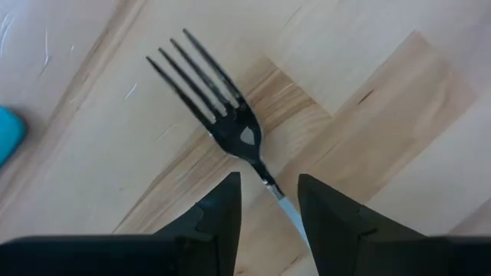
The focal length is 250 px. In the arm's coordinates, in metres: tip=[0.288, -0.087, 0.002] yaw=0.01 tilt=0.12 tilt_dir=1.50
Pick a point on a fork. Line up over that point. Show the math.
Fork: at (229, 129)
Spot straight below the gripper: (268, 174)
Offset right in the picture ≈ -0.019 m
Offset up in the picture ≈ 0.022 m
Picture right, in the arm's axes = (cos(yaw), sin(yaw)) = (cos(0.01), sin(0.01)) = (1.000, 0.010)
Picture up, in the arm's axes = (-sin(yaw), cos(yaw)) = (-0.010, 1.000)
Move = offset right * picture right + offset up * picture up = -0.019 * (1.000, 0.010) + 0.022 * (-0.010, 1.000) = (-0.019, 0.022) m
Target = tip + move = (0.288, -0.087) + (-0.019, 0.022) = (0.269, -0.065) m
Distance to move = sqrt((-0.019)^2 + 0.022^2) = 0.029 m
Lined up already (within 0.02 m)? 0.029 >= 0.02, so no
